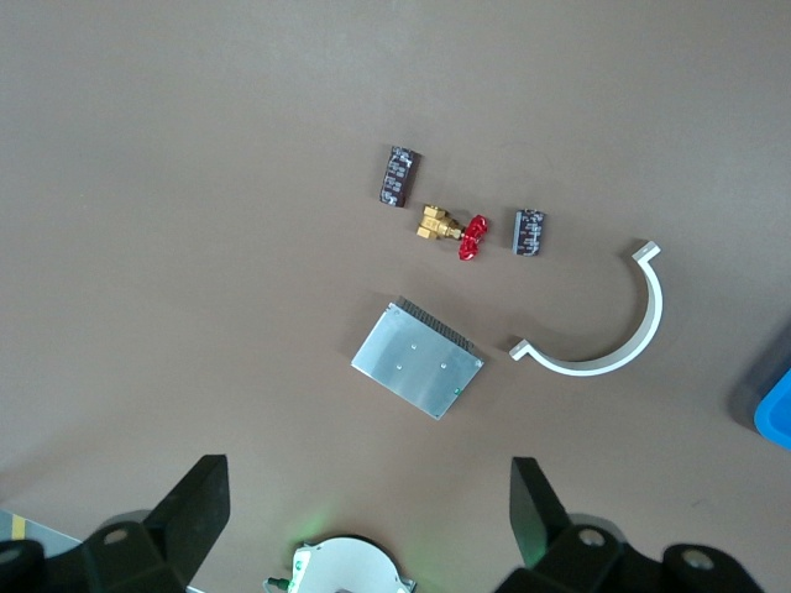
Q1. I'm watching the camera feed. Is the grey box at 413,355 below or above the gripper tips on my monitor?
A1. above

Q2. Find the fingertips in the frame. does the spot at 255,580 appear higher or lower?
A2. lower

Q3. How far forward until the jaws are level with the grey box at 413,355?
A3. 40.6 cm

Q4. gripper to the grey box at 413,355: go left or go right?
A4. right

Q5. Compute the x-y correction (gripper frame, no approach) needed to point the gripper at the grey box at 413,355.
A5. right: 2.6 cm / down: 3.7 cm

